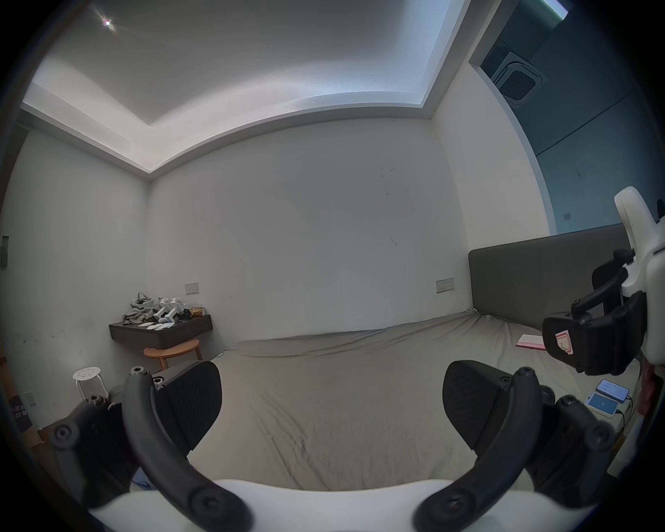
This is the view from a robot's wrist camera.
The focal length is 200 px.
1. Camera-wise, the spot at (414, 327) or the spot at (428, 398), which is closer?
The spot at (428, 398).
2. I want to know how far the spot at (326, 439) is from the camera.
0.43 m.
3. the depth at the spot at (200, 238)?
1.51 m.
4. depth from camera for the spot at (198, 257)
1.51 m.
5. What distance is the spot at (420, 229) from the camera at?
1.44 m.
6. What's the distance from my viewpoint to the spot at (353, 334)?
1.37 m.
